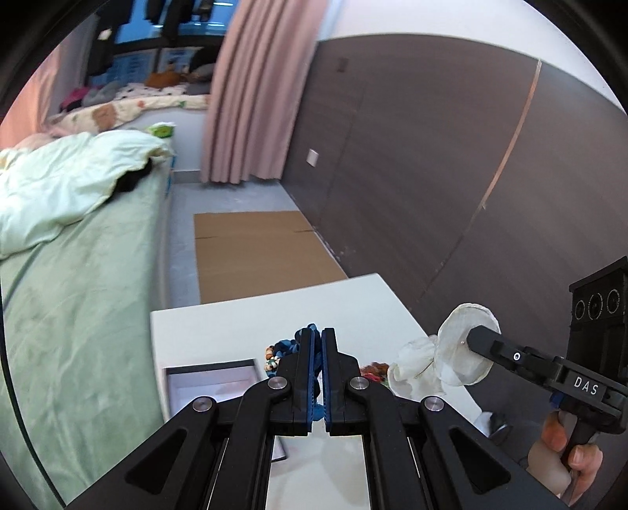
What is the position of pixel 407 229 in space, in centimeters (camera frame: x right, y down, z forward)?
(34.0, -16.1, 84.5)

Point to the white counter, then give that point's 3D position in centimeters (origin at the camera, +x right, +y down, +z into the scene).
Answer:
(236, 326), at (-11.8, 7.9, 33.8)

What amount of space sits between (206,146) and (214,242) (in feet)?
2.317

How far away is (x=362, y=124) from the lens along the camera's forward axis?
95.4 centimetres

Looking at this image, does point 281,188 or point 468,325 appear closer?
point 468,325

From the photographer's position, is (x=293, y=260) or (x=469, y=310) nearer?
(x=469, y=310)

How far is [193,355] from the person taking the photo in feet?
0.924

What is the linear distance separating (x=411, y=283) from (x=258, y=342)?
68.7 cm

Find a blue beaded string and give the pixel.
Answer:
(285, 347)

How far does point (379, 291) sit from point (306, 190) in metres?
1.154

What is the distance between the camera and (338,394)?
2.95 inches

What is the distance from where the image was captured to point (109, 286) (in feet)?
0.999

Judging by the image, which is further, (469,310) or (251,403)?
(469,310)

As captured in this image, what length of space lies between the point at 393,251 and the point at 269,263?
1.866 feet

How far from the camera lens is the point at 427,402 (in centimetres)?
6.4

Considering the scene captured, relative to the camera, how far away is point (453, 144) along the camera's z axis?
0.605 metres

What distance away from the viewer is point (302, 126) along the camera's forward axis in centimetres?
140.8

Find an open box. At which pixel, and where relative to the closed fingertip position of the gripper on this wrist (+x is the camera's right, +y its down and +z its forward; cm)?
(212,383), offset (-11.8, 9.1, 10.7)

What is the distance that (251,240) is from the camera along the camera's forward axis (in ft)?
3.990

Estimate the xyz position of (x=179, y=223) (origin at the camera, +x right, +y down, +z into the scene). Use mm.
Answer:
(-755, -278, 1171)
